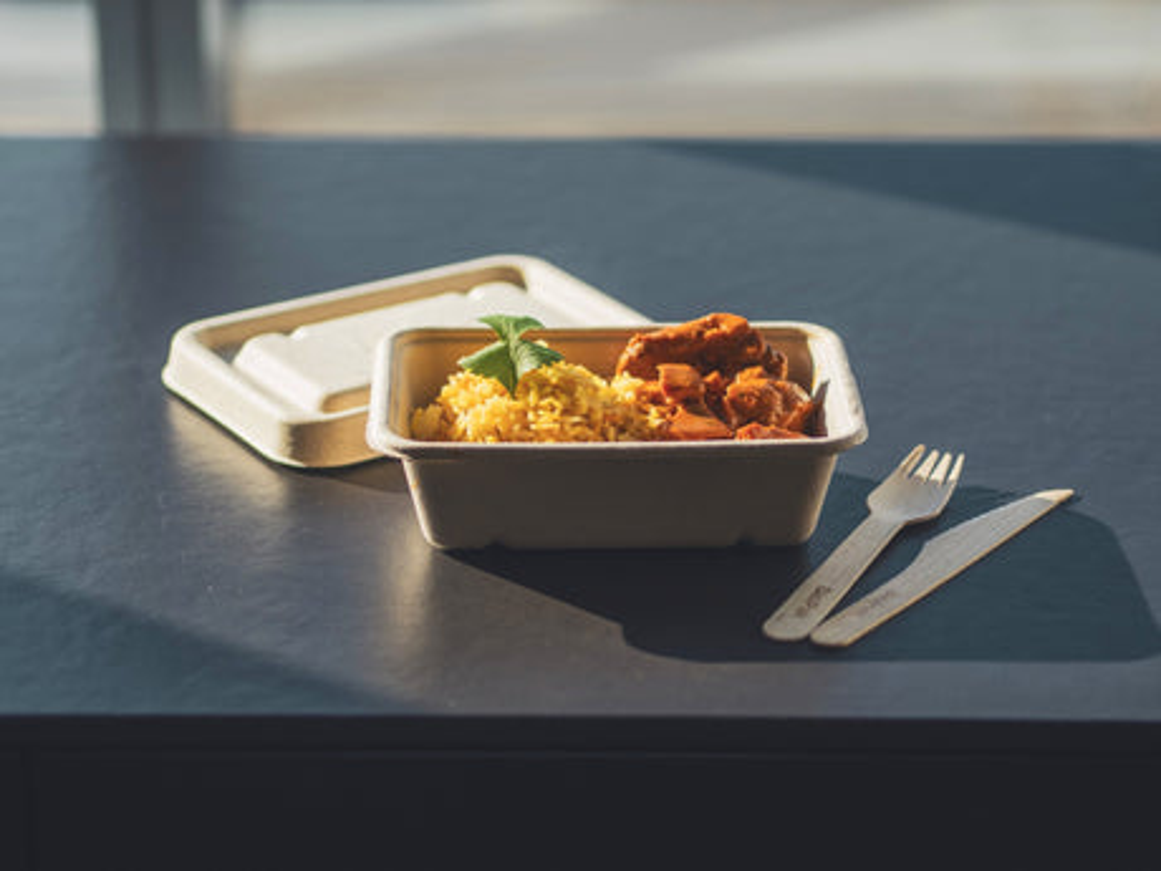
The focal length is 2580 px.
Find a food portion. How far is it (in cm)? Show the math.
Pixel: (629, 400)
Endpoints: (412, 415), (796, 385)
Size in the image = sqrt((796 - 412)**2 + (415 - 385)**2) = 385 px
Real size ~ 17.9 cm
Distance = focal length * real size / size in the image = 2580 * 17.9 / 385 = 120.0 cm
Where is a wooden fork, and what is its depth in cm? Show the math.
Pixel: (869, 539)
Endpoints: (776, 639), (950, 455)
Size in the image = sqrt((950 - 776)**2 + (639 - 455)**2) = 253 px
Real size ~ 11.9 cm
Distance = focal length * real size / size in the image = 2580 * 11.9 / 253 = 121.4 cm
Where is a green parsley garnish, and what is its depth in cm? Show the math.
Pixel: (511, 352)
Endpoints: (460, 367), (559, 352)
Size in the image = sqrt((559 - 460)**2 + (367 - 352)**2) = 100 px
Real size ~ 4.6 cm
Distance = focal length * real size / size in the image = 2580 * 4.6 / 100 = 118.7 cm
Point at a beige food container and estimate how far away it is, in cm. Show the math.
Pixel: (614, 473)
Endpoints: (367, 438), (856, 443)
Size in the image = sqrt((856 - 367)**2 + (443 - 438)**2) = 489 px
Real size ~ 22.2 cm
Distance = focal length * real size / size in the image = 2580 * 22.2 / 489 = 117.1 cm
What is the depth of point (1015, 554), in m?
1.20
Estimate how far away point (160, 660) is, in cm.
110.8
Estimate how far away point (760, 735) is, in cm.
107.4
